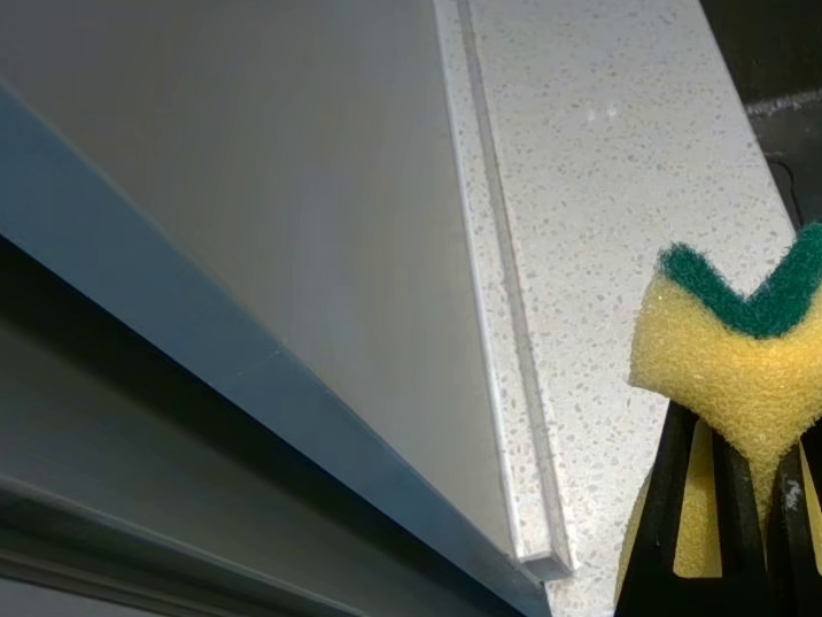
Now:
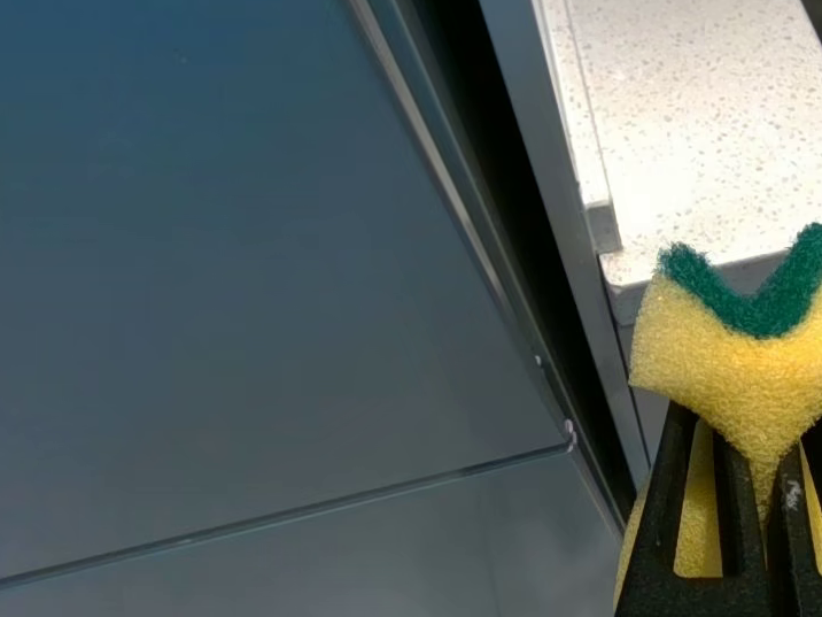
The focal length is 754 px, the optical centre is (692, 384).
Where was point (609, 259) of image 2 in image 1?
[556, 588]
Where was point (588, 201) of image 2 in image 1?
[523, 554]
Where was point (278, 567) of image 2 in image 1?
out of view
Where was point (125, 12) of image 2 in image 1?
out of view
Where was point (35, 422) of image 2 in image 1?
out of view
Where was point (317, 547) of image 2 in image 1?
out of view
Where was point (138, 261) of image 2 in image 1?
out of view
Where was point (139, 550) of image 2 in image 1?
out of view
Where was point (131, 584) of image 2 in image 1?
out of view
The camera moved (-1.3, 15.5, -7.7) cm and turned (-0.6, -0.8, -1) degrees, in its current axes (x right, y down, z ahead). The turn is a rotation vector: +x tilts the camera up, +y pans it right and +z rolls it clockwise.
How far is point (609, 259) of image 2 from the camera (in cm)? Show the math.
Match in image 1: (556, 588)
Lens distortion: small
With the camera's turn undone = (556, 588) rotated by (0.6, 0.8, 1) degrees = (564, 577)
Disparity in y = 577 - 259 = 318 px
Pixels from centre = 577 - 384 = 193 px
Depth = (focal length * move down - pixels from centre * move ahead) / disparity = (754 * 15.5 - 193 * (-7.7)) / 318 = (11687 - (-1486.1)) / 318 = 13173.1 / 318 = 41.4 cm
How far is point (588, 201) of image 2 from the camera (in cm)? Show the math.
Match in image 1: (523, 554)
Lens distortion: small
With the camera's turn undone = (523, 554) rotated by (0.6, 0.8, 1) degrees = (532, 542)
Disparity in y = 542 - 201 = 341 px
Pixels from centre = 542 - 384 = 158 px
Depth = (focal length * move down - pixels from centre * move ahead) / disparity = (754 * 15.5 - 158 * (-7.7)) / 341 = (11687 - (-1216.6)) / 341 = 12903.6 / 341 = 37.8 cm
